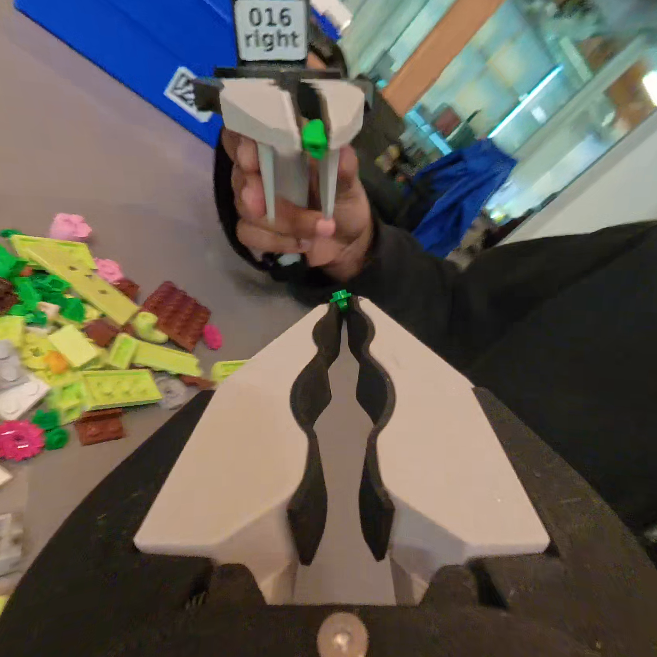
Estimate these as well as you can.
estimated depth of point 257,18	10.1 inches
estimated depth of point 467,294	16.6 inches
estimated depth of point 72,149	11.3 inches
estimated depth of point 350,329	5.0 inches
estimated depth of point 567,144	152.8 inches
